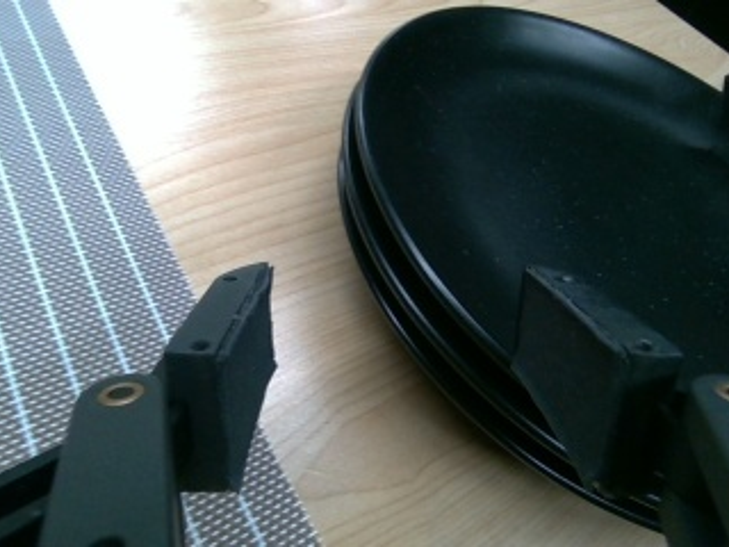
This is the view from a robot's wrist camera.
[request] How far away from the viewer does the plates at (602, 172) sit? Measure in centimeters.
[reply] 21.5 cm
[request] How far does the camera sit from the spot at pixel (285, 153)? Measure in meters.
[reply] 0.200 m
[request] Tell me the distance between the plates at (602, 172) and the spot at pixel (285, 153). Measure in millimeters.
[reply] 136 mm
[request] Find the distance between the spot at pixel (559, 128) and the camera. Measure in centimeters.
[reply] 22.2 cm
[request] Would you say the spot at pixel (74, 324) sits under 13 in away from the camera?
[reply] yes
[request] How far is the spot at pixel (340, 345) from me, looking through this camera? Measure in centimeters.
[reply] 15.6 cm
